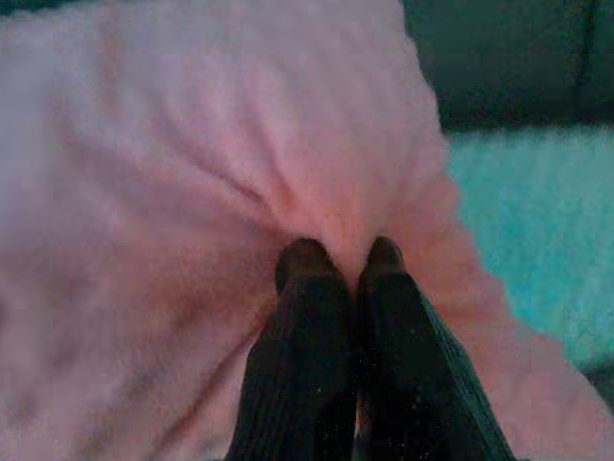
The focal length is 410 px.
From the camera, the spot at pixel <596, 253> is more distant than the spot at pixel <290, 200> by 0.166 metres.
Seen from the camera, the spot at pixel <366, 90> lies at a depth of 0.108 metres.
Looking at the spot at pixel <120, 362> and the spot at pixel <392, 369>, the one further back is the spot at pixel <120, 362>.
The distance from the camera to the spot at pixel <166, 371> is 0.088 metres.
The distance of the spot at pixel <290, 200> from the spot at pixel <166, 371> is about 0.046 metres.
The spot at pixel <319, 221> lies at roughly 0.084 metres from the camera.
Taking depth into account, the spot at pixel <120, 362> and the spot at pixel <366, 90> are 0.089 metres apart.
